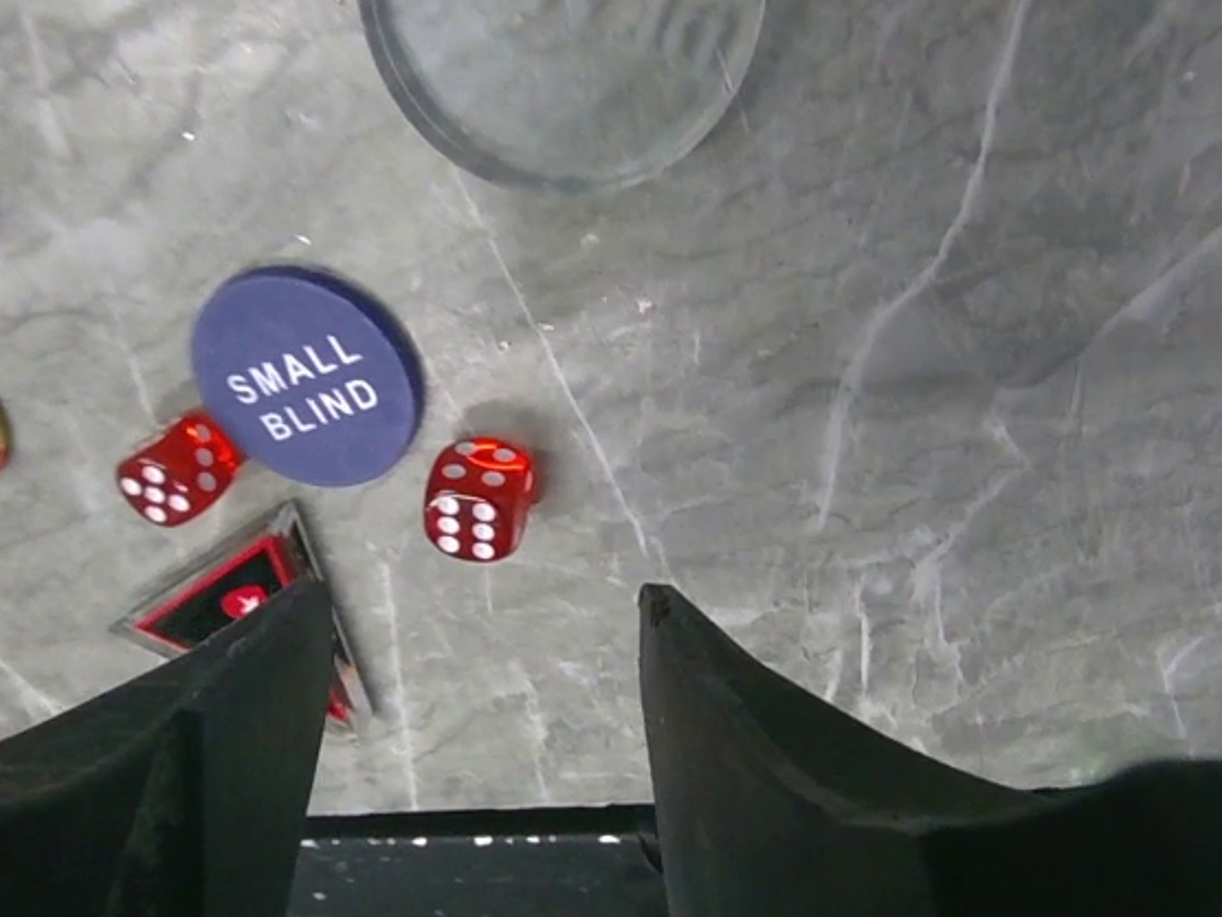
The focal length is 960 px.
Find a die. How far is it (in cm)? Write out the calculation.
Pixel: (484, 484)
Edges: (481, 438), (481, 561)
Span in the image = 561 - 438 = 123 px
Physical span: about 2.3 cm
Distance = focal length * physical span / span in the image = 960 * 2.3 / 123 = 18.0 cm
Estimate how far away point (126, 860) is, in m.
0.069
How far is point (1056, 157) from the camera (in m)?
0.133
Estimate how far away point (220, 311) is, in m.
0.183
